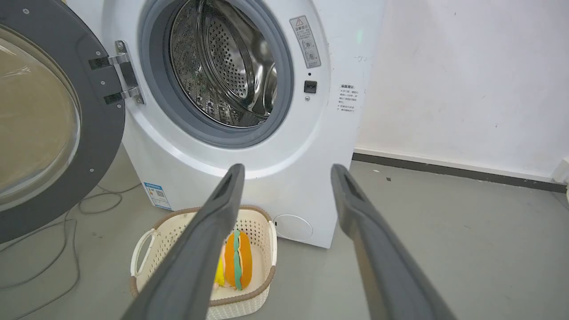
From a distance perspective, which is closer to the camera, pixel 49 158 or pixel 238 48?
pixel 49 158

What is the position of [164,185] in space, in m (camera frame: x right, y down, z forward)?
(-0.360, 0.081, 0.657)

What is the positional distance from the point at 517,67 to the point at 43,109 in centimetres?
124.5

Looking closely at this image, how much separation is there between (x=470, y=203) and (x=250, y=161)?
844 millimetres

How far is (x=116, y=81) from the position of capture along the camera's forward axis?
457 millimetres

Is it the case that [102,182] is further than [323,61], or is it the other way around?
[102,182]

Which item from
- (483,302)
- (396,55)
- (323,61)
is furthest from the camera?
(396,55)

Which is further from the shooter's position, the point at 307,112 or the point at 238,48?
the point at 238,48

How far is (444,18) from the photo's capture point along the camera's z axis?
0.66 metres

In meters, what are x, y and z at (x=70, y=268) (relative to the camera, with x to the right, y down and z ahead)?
(-0.611, 0.316, 0.594)

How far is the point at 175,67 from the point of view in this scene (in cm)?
53.0

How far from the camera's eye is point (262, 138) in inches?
19.14

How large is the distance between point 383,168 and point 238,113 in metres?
0.67

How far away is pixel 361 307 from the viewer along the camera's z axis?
51.5 centimetres

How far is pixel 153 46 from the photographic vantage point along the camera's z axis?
449 millimetres

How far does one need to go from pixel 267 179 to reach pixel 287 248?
0.26 m

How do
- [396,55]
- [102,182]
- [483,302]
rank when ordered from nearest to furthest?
[483,302] < [396,55] < [102,182]

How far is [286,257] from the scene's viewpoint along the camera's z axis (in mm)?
634

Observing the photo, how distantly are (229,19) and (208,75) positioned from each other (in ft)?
0.69

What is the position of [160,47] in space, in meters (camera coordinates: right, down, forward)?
(-0.267, -0.240, 0.466)

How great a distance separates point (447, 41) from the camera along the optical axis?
68.5 cm

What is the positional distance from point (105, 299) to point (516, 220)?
130.0cm

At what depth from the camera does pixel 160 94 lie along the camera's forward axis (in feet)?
1.62
